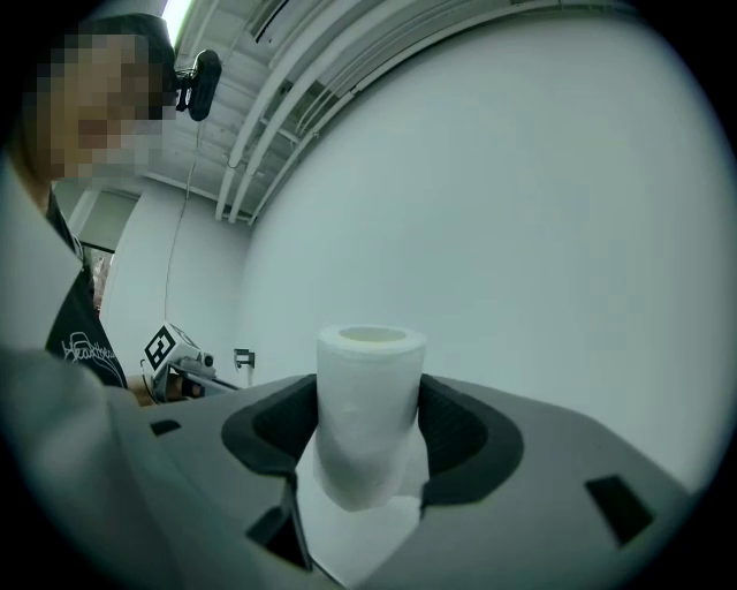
[request] i need the depth for the point at (257, 241)
[reply] 59.4 inches
[request] What is the direct line distance between the point at (408, 151) and the point at (258, 182)?
[reply] 78.4 inches
[request] Tell me the distance between the camera and the point at (258, 182).
[reply] 62.0 inches
[request] When you look at this picture and think about how far things are from the camera, which would you say is nearer, the point at (487, 376) or the point at (432, 182)?
[reply] the point at (487, 376)
[request] How much more remote from the camera is the point at (408, 151) than the point at (465, 259)?
[reply] 5.2 inches
[request] Give me the range from the camera to the point at (370, 421).
[reply] 2.7 inches
[request] In three-dimensional space, how far apart are the point at (432, 182) and the point at (257, 241)?
[reply] 68.1 inches
